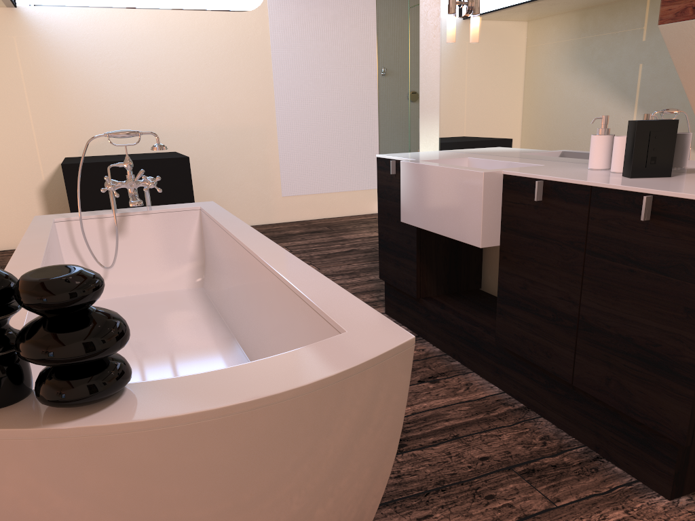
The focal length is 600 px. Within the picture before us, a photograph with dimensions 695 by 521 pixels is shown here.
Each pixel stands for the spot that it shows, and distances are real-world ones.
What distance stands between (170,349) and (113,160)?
9.07 ft

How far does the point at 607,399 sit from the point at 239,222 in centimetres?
146

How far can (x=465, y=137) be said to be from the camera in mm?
2890

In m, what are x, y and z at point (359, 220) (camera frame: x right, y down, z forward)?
(0.12, -0.65, 6.05)

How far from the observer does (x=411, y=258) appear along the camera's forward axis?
2.81 meters

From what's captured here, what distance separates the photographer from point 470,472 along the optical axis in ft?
6.04

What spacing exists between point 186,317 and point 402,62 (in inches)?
156

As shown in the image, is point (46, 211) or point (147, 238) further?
point (46, 211)

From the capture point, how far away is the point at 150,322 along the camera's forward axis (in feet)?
7.73

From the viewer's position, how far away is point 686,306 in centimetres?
148

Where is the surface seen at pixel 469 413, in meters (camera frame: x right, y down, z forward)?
(0.44, 0.47, 2.18)

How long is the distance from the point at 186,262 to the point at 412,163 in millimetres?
1145

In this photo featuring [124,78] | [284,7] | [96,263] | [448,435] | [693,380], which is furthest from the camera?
[284,7]

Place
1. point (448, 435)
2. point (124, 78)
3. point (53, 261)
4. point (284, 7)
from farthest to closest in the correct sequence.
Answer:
point (284, 7), point (124, 78), point (53, 261), point (448, 435)

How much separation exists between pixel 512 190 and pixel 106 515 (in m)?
1.60

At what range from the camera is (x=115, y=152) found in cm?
529

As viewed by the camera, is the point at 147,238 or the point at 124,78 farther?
the point at 124,78

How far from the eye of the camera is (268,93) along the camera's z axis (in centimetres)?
567

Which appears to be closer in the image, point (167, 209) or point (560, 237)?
point (560, 237)

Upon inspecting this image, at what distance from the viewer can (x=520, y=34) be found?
244 cm

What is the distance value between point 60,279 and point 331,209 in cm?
544

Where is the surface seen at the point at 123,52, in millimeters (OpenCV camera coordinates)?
(-1908, -1980, 5130)

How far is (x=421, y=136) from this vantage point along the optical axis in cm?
331
